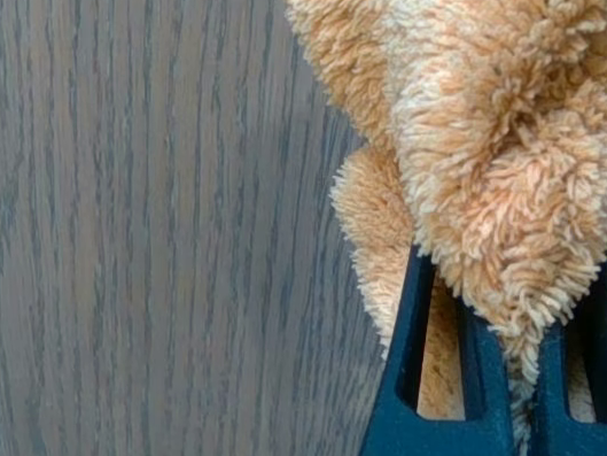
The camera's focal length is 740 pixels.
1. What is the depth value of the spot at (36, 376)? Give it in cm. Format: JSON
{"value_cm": 31}
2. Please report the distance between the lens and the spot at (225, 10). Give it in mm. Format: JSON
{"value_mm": 216}
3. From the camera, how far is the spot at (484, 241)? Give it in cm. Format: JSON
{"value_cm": 9}
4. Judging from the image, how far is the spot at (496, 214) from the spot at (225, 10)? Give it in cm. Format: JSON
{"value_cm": 15}
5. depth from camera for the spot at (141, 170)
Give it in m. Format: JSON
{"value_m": 0.25}
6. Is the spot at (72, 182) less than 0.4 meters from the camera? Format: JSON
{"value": true}
